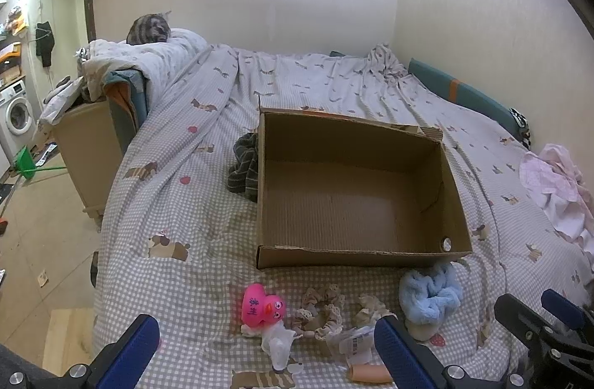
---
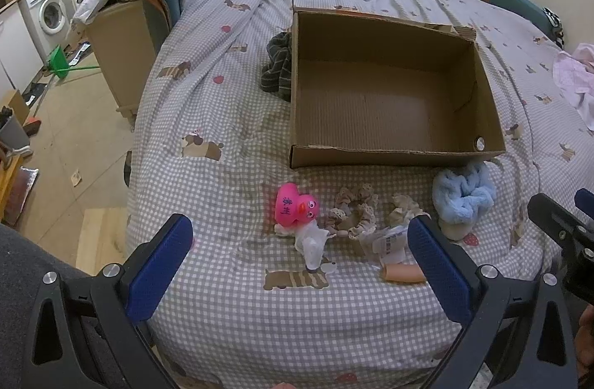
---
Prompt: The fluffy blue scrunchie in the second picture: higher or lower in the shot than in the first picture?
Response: Higher.

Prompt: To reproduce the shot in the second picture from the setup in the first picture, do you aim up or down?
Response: Down.

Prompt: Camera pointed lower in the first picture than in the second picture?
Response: No.

